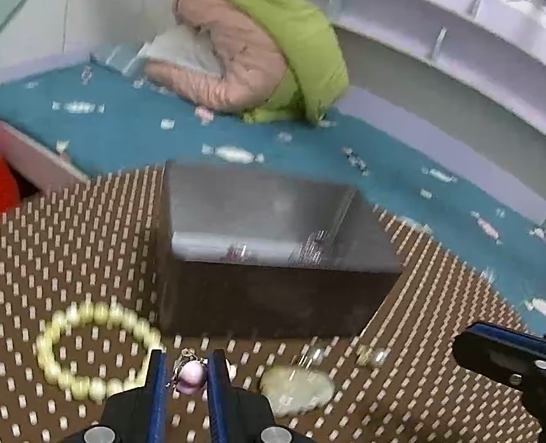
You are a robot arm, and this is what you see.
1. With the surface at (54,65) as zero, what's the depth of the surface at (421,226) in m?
-0.21 m, approximately.
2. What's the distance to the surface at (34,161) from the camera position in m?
0.93 m, roughly.
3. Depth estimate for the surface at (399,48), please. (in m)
1.38 m, roughly.
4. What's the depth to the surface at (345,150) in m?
The depth is 1.32 m.
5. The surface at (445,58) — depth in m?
Its depth is about 1.35 m.
